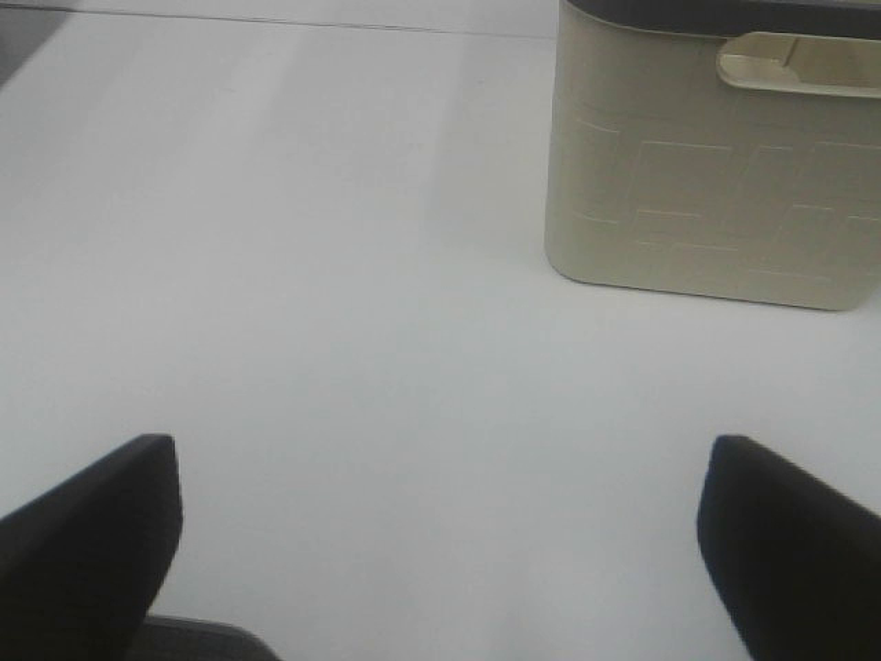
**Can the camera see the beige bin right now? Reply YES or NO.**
YES

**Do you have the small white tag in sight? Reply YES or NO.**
NO

